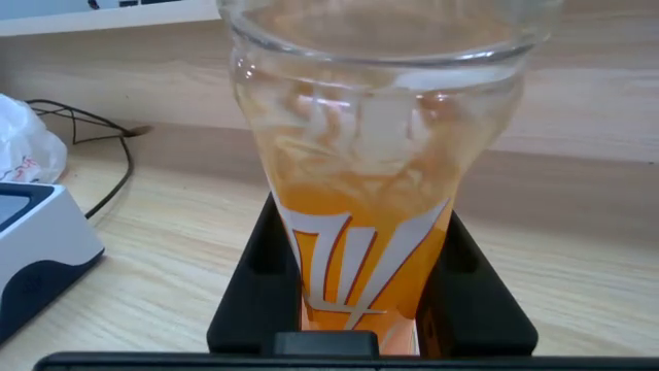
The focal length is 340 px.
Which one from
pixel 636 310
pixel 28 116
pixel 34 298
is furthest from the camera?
pixel 28 116

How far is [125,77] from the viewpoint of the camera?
53.9 centimetres

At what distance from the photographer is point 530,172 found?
0.309 metres

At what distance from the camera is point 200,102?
0.501m

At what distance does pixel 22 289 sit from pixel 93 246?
5.1cm

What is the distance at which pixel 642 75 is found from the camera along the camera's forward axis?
280 mm

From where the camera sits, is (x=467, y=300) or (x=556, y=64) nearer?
(x=467, y=300)

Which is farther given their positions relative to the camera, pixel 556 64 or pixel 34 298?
pixel 556 64

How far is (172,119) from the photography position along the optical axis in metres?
0.543

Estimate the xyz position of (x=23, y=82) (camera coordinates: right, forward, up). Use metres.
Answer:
(-0.587, 0.645, 0.195)

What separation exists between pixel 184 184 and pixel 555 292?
0.340 m

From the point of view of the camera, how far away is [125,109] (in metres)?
0.579

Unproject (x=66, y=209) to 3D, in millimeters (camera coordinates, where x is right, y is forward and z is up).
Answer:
(-190, 242, -18)

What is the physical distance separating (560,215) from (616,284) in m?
0.065

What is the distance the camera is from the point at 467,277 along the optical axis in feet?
0.255

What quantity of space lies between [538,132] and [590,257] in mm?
155

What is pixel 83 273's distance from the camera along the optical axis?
10.26 inches

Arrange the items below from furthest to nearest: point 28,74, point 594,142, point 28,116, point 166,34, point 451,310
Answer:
point 28,74, point 166,34, point 28,116, point 594,142, point 451,310

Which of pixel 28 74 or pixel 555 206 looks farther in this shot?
pixel 28 74

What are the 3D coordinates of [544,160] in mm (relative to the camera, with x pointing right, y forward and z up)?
(209, 327, 23)

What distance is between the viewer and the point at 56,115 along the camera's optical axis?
0.622 meters

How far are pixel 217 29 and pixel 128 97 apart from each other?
0.240 m

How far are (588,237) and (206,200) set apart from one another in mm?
318
